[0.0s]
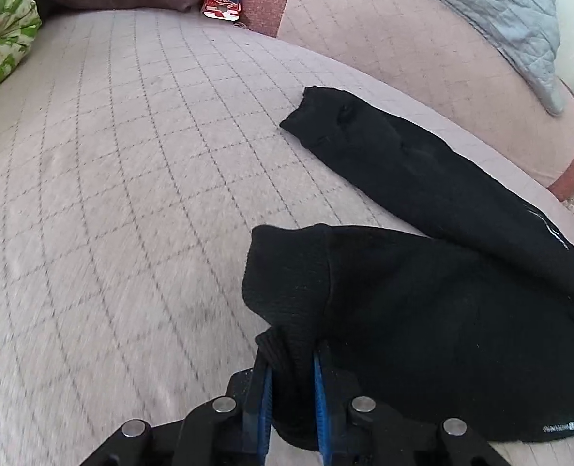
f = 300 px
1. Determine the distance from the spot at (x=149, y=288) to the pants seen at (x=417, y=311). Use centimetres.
About 17.3 cm
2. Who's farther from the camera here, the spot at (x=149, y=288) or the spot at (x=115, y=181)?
The spot at (x=115, y=181)
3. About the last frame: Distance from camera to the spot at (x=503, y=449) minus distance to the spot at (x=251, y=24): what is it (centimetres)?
About -30.1 cm
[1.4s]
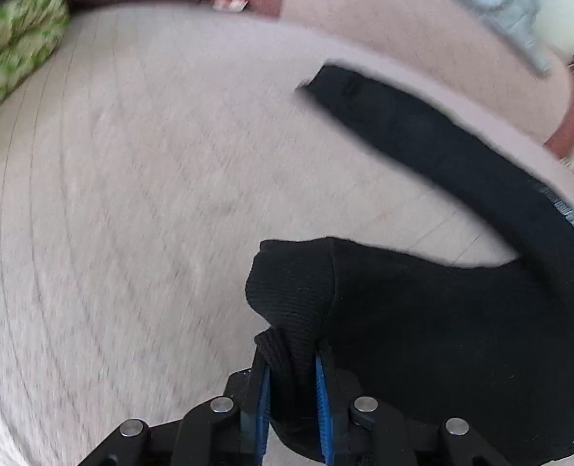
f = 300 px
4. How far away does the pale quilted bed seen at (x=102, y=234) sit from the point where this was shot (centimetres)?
About 19.2 cm
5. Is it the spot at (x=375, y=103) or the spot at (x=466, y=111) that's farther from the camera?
The spot at (x=466, y=111)
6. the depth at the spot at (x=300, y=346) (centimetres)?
About 10.7 cm
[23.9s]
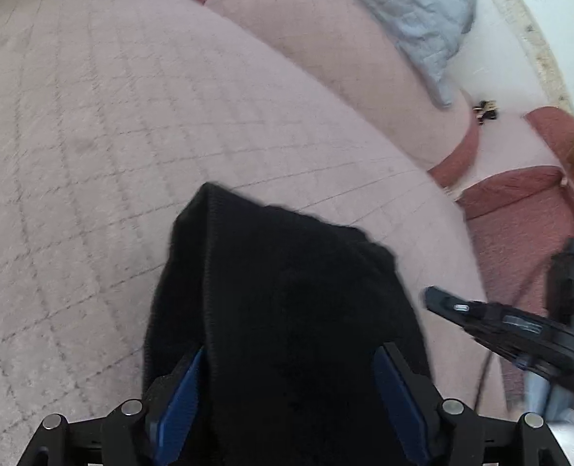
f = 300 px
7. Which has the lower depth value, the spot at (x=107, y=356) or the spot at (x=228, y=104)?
The spot at (x=107, y=356)
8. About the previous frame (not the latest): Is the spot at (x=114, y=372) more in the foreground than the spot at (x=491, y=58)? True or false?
True
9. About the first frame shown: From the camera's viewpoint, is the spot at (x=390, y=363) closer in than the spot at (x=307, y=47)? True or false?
True
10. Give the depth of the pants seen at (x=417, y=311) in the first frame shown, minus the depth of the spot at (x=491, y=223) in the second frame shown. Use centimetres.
-10.4 cm
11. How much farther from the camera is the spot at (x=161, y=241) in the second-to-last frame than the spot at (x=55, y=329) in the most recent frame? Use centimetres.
9.5 cm
